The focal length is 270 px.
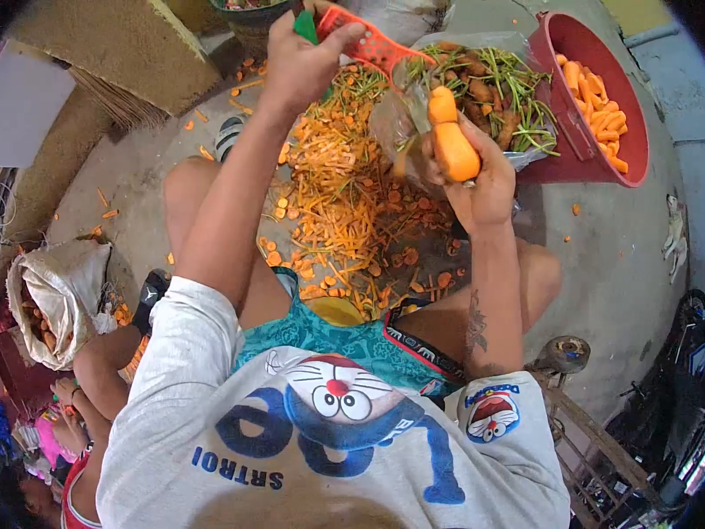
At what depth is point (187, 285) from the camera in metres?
0.245

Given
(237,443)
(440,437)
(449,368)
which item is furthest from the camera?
(449,368)

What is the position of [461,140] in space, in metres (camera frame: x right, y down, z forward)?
(0.104, -0.118, 0.225)

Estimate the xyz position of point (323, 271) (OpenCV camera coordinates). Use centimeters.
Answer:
(-9.0, 2.3, 84.0)

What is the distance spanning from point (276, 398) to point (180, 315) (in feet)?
0.408

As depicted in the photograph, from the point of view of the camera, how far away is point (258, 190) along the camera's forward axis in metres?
0.249

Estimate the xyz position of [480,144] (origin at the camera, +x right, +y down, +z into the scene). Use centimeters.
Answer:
(12.4, -11.6, 22.3)

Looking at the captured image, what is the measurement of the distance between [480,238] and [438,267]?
609 mm

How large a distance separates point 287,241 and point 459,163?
2.150 feet

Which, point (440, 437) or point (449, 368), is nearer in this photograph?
point (440, 437)

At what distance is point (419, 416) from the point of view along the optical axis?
0.238 meters

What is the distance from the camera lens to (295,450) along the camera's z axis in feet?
0.600

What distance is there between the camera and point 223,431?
6.30 inches

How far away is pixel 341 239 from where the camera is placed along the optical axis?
81.7cm

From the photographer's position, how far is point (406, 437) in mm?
213

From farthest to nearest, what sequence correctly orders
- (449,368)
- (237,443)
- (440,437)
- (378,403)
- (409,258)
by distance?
(409,258)
(449,368)
(378,403)
(440,437)
(237,443)

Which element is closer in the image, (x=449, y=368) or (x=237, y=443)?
(x=237, y=443)

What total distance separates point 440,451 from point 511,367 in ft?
0.561

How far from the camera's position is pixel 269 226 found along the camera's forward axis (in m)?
0.806

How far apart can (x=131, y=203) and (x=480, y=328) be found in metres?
1.101

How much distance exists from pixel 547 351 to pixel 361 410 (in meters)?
1.082

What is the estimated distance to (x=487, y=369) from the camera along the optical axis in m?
0.313

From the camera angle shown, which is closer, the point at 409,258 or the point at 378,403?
the point at 378,403
